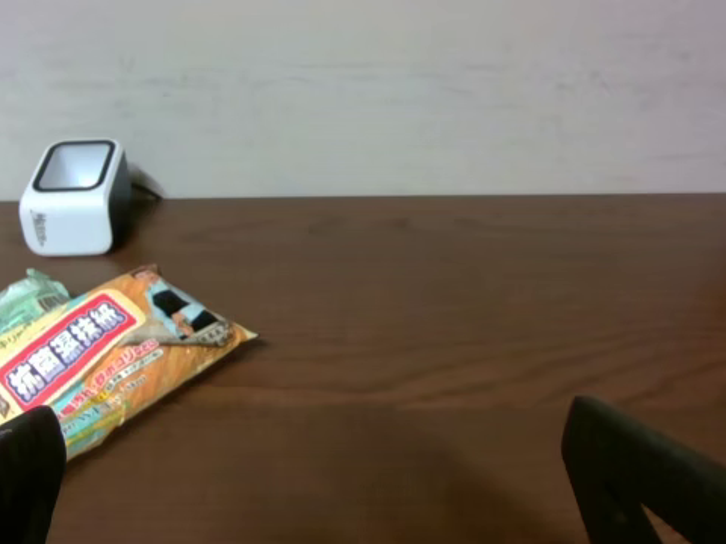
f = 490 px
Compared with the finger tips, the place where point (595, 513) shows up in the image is lower.
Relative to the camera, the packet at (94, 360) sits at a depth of 0.298 meters.
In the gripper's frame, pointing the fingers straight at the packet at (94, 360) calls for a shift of 0.129 meters left and 0.103 meters down.
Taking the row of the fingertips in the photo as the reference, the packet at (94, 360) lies above it.
